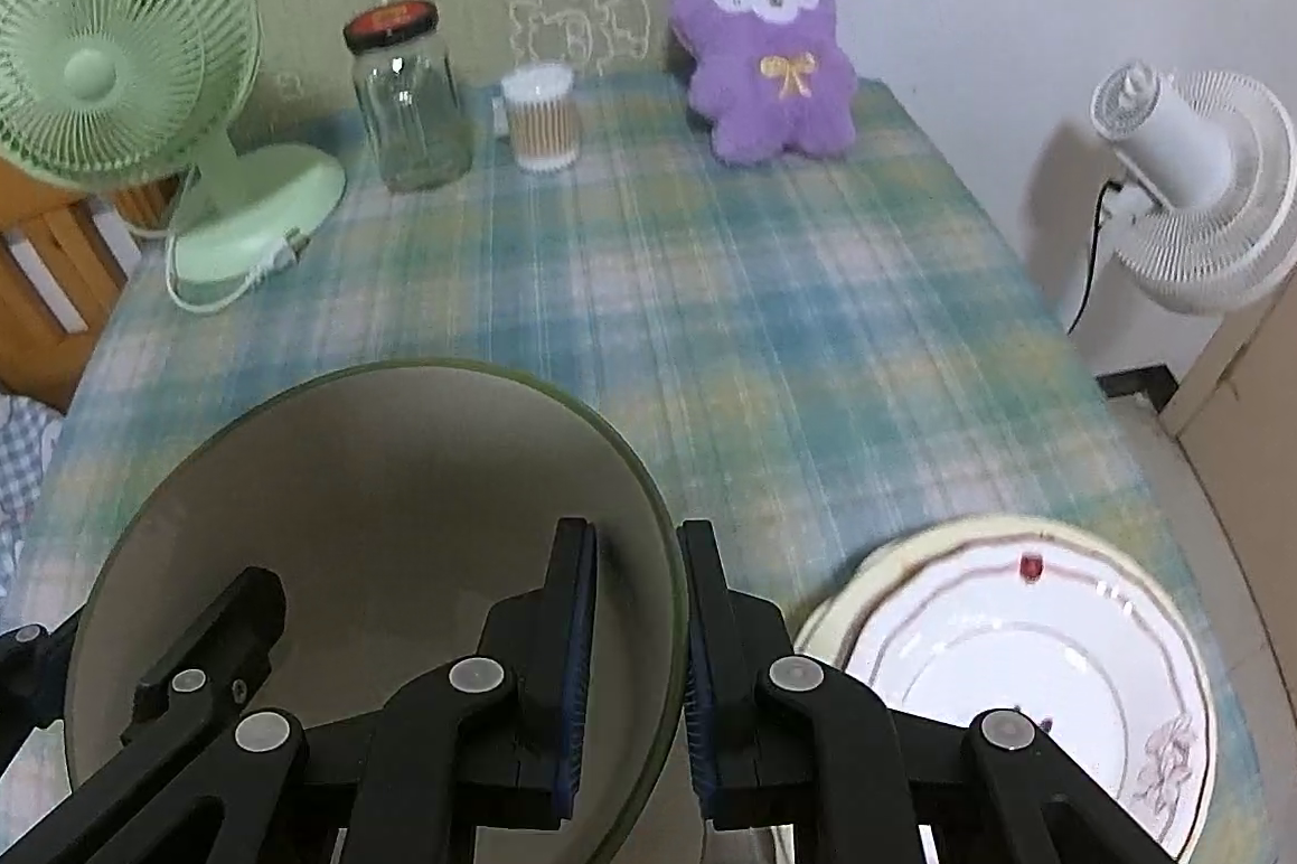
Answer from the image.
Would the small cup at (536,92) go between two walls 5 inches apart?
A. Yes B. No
A
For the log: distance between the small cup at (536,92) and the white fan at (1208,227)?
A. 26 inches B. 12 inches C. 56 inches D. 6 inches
A
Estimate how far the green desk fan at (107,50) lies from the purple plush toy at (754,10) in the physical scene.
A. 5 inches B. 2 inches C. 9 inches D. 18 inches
D
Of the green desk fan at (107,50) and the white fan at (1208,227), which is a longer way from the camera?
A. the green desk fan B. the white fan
B
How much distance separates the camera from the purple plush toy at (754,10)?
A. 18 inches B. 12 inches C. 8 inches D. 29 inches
A
